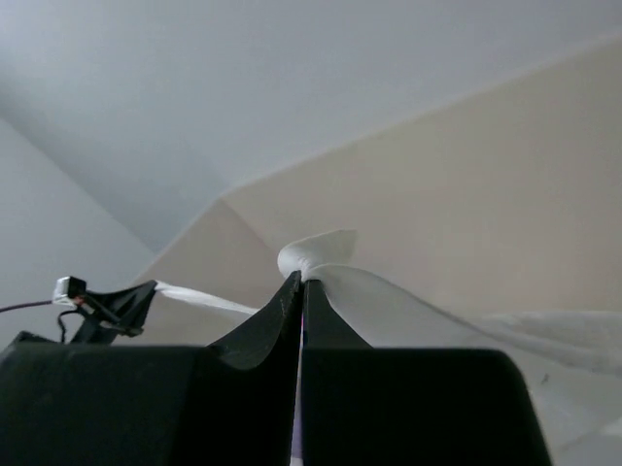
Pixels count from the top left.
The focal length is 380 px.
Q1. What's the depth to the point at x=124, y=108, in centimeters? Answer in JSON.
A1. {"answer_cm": 95.8}

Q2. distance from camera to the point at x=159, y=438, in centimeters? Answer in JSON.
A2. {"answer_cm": 2.9}

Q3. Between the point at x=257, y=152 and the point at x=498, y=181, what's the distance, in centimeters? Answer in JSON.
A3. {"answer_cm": 47.7}

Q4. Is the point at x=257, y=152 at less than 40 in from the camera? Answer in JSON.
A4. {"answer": true}

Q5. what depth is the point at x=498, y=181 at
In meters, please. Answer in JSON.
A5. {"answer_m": 0.441}

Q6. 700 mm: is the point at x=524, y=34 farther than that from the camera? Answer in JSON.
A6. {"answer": false}

